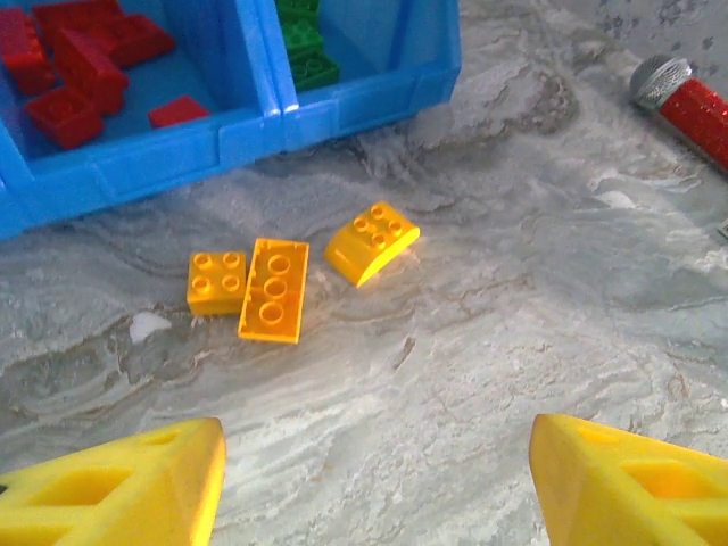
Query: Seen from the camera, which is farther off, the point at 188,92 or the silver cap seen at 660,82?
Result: silver cap seen at 660,82
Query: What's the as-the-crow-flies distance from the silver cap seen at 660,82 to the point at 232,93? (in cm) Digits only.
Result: 39.4
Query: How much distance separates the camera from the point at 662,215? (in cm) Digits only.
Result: 36.8
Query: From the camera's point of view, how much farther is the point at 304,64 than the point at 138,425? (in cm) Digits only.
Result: 15.6
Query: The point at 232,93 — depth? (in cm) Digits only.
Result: 31.3
